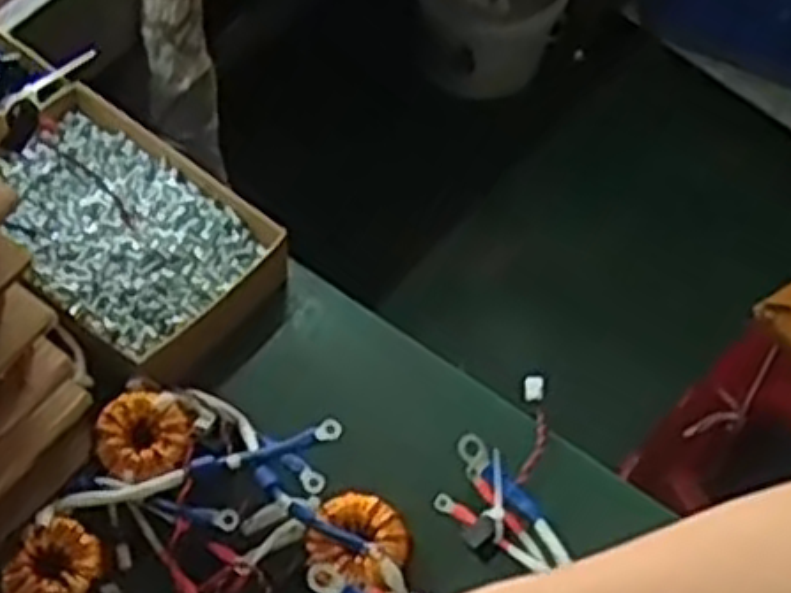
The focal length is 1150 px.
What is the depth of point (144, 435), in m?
0.68
